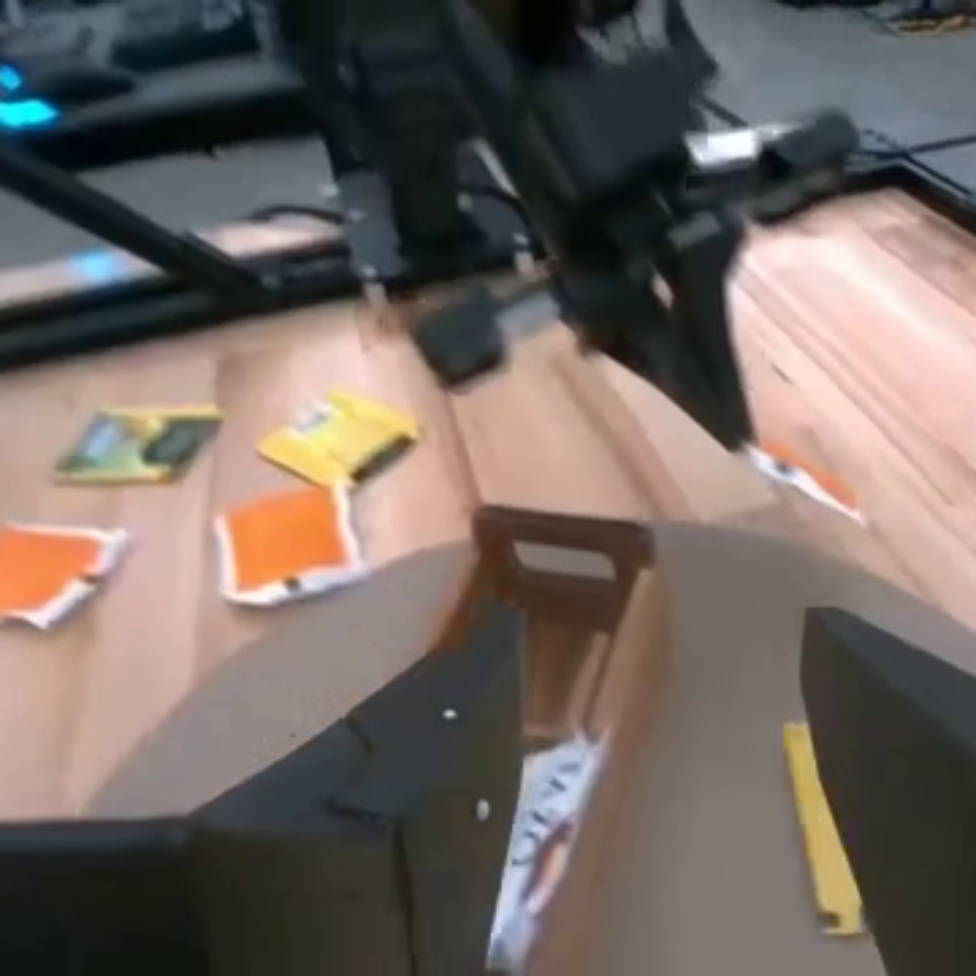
Is the wooden tray seen at (543, 586) on the gripper's right or left side? Tell me briefly.
Hmm, left.
The wooden tray seen at (543, 586): how far in front of the fingers, along the direction the hand points? I need it in centimetres. Tell me briefly.
21.4 centimeters.
